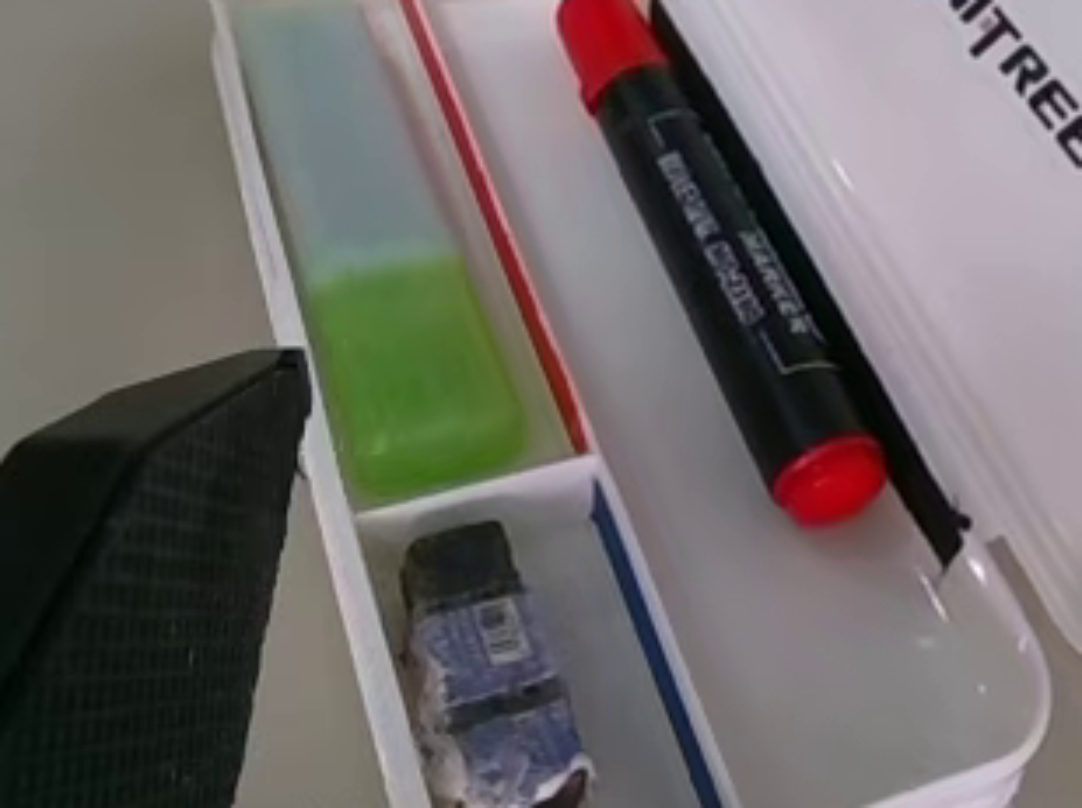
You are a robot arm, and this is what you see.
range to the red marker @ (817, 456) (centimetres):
21
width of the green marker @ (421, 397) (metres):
0.03
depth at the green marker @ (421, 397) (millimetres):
209
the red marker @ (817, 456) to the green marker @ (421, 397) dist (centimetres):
6
